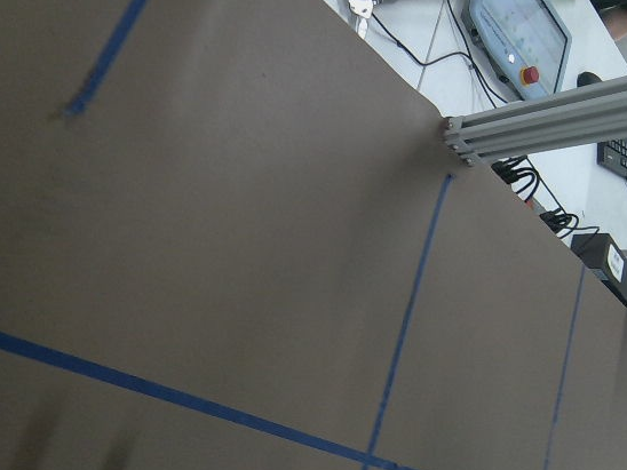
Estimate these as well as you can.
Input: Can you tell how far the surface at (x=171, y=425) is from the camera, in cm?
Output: about 40.5 centimetres
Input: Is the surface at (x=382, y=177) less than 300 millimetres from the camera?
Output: no
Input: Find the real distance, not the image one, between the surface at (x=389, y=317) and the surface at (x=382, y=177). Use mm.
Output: about 151 millimetres
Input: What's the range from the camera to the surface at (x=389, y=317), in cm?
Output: about 57.4 centimetres
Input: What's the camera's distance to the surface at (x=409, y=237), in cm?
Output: about 60.1 centimetres
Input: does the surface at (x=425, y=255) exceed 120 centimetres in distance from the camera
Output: no
